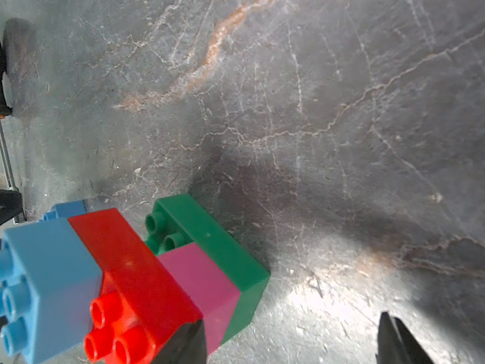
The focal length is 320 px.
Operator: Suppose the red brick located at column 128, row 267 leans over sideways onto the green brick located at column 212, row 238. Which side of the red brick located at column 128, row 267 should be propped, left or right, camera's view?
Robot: right
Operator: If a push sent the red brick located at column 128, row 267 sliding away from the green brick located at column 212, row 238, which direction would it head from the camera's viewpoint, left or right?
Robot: left
